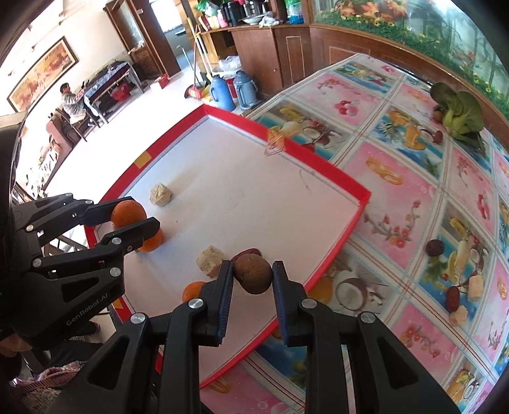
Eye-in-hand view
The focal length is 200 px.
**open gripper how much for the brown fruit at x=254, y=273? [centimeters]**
Best guess: 2.2cm.

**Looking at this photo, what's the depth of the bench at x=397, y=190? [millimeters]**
Approximately 185mm.

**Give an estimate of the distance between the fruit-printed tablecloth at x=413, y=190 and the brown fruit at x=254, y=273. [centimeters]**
Roughly 21.8cm in a straight line.

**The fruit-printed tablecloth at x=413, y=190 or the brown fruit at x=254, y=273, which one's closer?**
Should be the brown fruit.

